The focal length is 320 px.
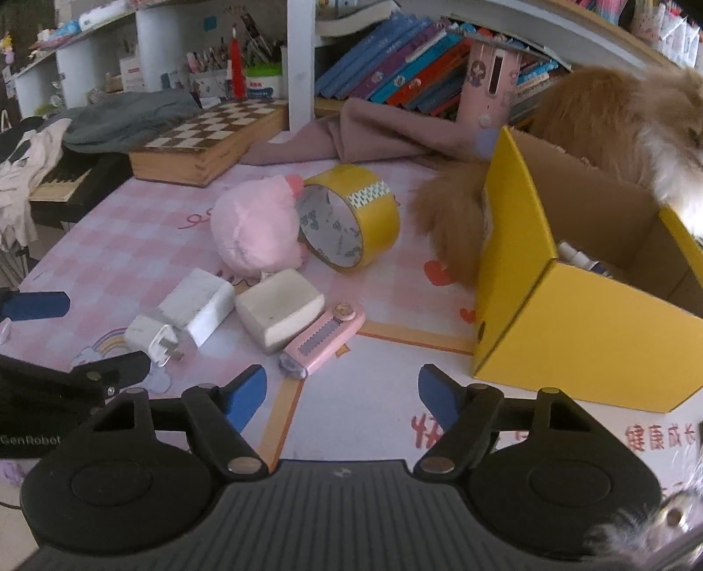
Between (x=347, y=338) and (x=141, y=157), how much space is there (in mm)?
392

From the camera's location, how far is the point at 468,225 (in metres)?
0.300

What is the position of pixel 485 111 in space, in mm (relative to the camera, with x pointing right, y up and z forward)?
(224, 277, 413)

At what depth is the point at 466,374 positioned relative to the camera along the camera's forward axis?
0.732ft

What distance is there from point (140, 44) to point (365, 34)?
512mm

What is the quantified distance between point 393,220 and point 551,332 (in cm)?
14.7

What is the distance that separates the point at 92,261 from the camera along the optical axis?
11.34 inches

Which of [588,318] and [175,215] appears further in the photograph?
[175,215]

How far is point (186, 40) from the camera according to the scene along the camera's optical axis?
59.8cm

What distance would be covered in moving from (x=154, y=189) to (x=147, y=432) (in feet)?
1.403

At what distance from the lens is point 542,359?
18.1 centimetres

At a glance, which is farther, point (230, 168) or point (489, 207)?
point (230, 168)

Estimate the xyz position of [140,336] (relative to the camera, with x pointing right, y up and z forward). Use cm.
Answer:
(-14.0, -3.1, 20.0)

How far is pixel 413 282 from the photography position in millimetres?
284

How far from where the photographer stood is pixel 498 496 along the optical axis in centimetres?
4.5

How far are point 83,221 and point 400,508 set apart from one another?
48.2 cm

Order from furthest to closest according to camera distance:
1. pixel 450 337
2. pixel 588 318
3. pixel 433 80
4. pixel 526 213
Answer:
pixel 433 80, pixel 450 337, pixel 526 213, pixel 588 318

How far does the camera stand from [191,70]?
0.604m

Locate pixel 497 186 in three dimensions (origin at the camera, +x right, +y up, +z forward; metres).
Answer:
(0.146, 0.098, 0.267)

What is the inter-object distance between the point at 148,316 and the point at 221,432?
0.194 m

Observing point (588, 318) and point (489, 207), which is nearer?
point (588, 318)

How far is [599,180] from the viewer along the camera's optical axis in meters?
0.256

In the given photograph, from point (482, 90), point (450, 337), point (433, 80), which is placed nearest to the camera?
point (450, 337)
